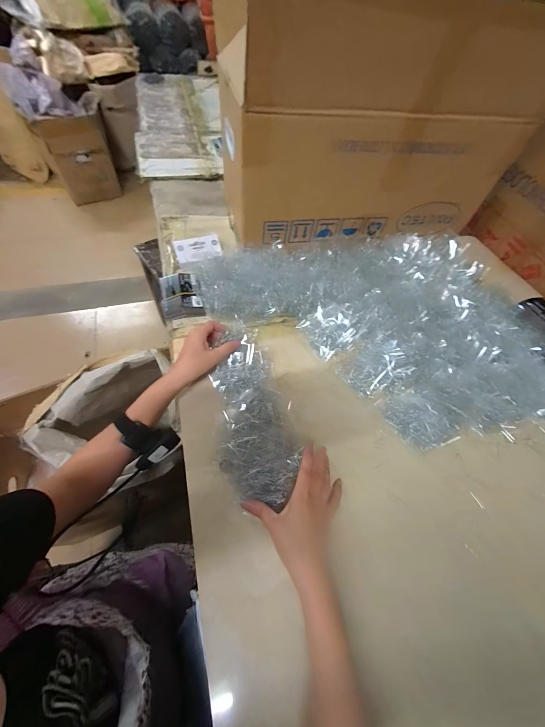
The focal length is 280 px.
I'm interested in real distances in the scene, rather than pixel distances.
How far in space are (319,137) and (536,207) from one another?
50.7 centimetres

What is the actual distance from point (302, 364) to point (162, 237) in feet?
1.503

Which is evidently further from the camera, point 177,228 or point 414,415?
point 177,228

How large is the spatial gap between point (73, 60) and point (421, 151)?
209.9 centimetres

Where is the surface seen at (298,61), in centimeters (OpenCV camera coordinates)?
(3.5, -40.6, 37.4)

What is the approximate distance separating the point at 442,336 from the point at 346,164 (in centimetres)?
36.0

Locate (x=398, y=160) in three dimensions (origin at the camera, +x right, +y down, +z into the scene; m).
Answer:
(0.232, -0.372, 0.511)

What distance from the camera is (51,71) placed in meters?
1.517

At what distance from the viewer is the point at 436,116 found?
455mm

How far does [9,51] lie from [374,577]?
2805mm

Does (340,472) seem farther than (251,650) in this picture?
Yes

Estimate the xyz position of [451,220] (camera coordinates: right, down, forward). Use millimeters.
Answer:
(426, -339, 661)

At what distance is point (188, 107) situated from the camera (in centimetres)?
102.7

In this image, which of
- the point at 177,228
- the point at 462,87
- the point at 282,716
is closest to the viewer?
the point at 282,716

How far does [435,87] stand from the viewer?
16.46 inches

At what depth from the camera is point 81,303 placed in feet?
4.573

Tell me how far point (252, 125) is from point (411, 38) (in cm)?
23.1

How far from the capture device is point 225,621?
0.328 m

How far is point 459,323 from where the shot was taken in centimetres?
54.3

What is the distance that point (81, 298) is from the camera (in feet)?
4.621

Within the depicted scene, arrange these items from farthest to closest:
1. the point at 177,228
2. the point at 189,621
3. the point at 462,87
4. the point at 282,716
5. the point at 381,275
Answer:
the point at 177,228 → the point at 381,275 → the point at 462,87 → the point at 189,621 → the point at 282,716

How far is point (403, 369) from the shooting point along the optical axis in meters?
0.489

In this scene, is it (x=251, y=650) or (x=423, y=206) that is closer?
(x=251, y=650)
